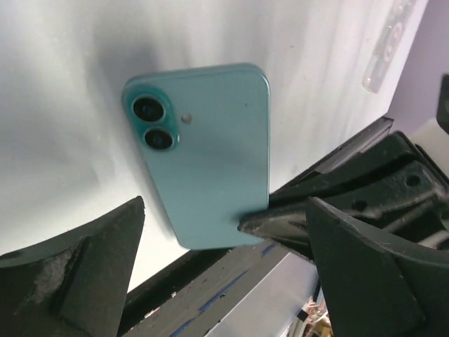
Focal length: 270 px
Query: How far laterally do the gripper fingers have to travel to be aligned with the teal phone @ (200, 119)? Round it. Reply in plain English.
Result: The left-right offset of the teal phone with respect to the end effector is 1 cm to the left.
Query: Distance from the jaw tips to the teal phone along the approach axis? Round it. Reply in plain English.
Result: Depth-wise, along the approach, the teal phone lies in front of the fingers by 3 cm.
